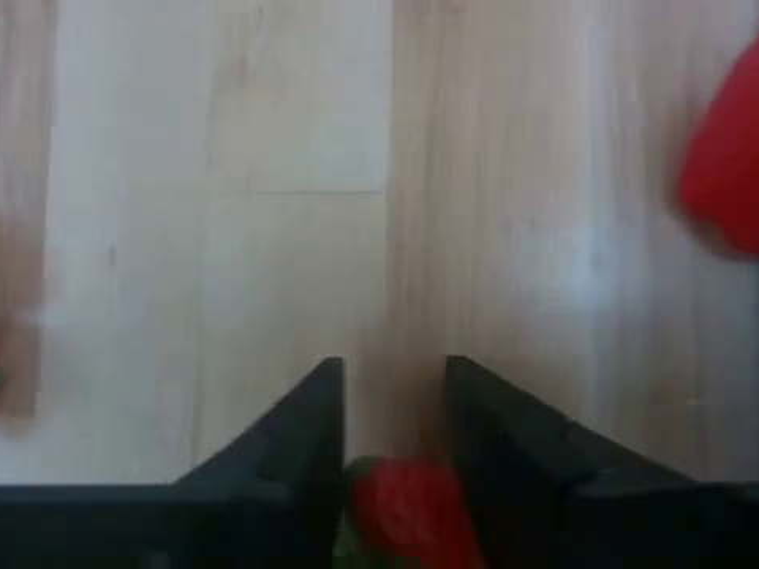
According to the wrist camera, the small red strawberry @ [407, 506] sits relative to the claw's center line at 0.7cm down.
